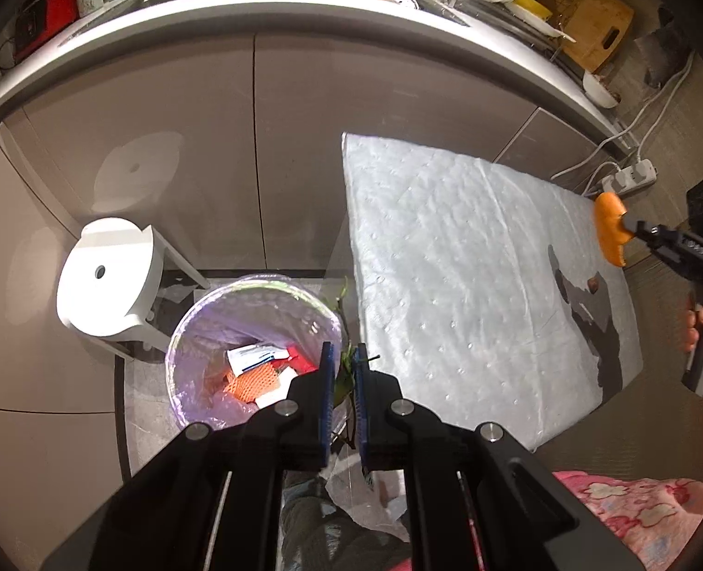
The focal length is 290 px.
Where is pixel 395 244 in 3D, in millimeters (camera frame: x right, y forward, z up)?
(43, 274, 40)

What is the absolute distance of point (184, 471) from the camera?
0.05 m

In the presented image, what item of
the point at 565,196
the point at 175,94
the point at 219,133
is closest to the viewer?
the point at 175,94

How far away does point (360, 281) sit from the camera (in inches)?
9.92

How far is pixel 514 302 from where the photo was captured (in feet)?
0.93

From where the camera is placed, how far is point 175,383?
12.44 inches

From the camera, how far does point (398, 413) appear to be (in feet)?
0.24

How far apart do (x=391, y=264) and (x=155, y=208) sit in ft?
1.83

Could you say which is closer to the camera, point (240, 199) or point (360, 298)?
point (360, 298)

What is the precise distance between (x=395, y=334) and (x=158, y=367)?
2.961 feet

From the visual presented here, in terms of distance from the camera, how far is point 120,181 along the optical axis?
1.328 feet

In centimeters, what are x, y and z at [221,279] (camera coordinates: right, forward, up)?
(-45.1, 92.2, 2.0)

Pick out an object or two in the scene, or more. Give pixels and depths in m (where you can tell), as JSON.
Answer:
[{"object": "white round stool", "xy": [107, 276], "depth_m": 0.442}, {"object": "round bin", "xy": [200, 327], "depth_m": 0.376}, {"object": "thin green plant stem", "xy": [346, 364]}]

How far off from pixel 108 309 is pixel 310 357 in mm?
436

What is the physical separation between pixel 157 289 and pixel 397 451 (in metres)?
0.63

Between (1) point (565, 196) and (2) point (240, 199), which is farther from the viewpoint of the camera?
(2) point (240, 199)

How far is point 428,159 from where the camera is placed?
0.34m

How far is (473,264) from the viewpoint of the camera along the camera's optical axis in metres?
0.29
